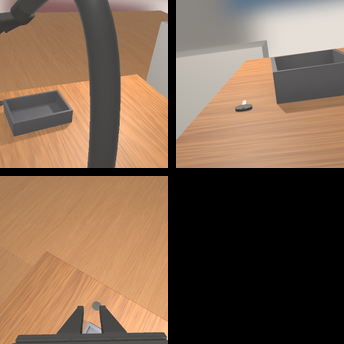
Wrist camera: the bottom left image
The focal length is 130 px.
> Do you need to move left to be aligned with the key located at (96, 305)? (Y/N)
N.
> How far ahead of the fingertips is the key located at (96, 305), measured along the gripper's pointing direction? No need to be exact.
Approximately 0.22 meters.
